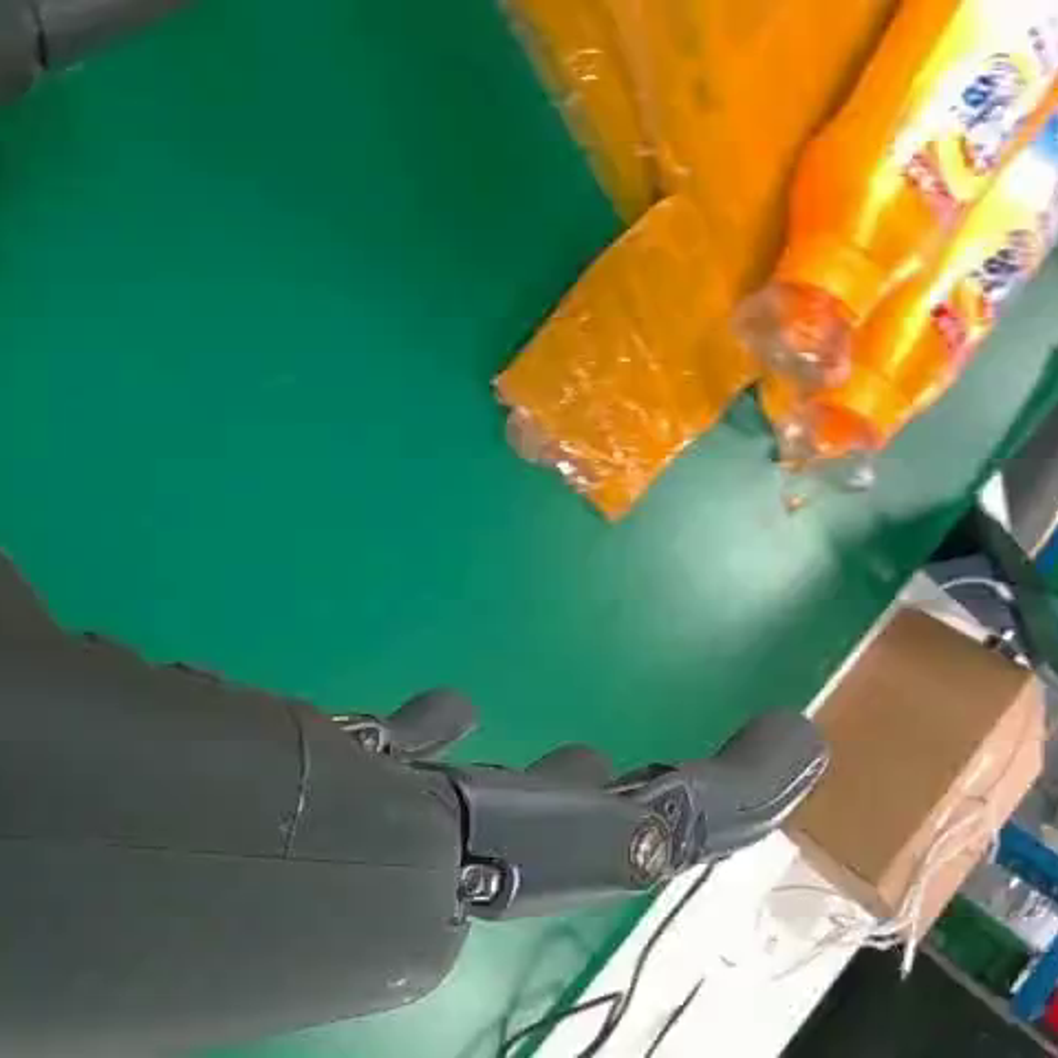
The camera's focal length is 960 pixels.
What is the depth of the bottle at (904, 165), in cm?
45.6
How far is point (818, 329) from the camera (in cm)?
44.3
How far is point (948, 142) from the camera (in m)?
0.423
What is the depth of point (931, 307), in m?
0.496
